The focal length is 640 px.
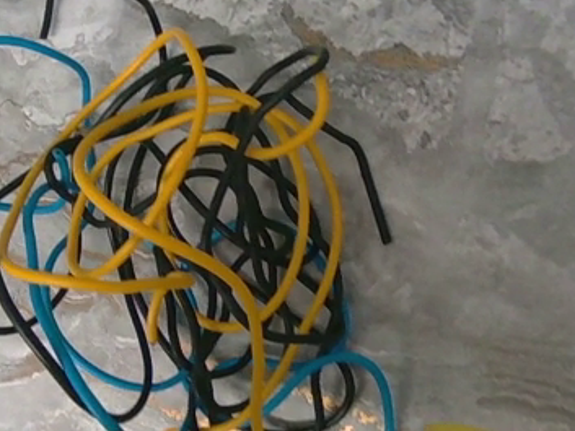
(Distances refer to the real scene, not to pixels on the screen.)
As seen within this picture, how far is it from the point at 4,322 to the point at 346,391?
9.4 centimetres

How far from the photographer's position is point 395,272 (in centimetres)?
12.9

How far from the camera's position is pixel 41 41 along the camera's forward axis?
0.161m

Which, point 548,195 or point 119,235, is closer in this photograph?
point 548,195

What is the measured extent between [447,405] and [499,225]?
0.037 m

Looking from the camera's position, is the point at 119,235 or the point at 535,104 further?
the point at 119,235

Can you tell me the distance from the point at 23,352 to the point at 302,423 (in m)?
0.077

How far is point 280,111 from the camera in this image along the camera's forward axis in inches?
4.97

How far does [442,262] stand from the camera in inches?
4.93

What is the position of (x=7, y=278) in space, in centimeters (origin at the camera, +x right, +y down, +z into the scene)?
(-7.4, 1.7, 16.5)

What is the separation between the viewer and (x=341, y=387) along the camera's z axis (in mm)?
132

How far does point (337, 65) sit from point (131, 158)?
5.4cm

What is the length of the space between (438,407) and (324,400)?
2.3 cm

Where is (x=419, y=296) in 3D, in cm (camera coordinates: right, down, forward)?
(2.6, 1.6, 12.7)

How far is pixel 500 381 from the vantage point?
0.121 m

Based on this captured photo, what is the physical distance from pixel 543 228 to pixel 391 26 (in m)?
0.049

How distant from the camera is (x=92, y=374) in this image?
0.157m

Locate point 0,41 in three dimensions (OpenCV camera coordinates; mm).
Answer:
(-75, -46, 164)

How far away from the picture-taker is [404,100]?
0.420 feet

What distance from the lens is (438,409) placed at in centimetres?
12.5

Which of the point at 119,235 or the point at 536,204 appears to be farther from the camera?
the point at 119,235
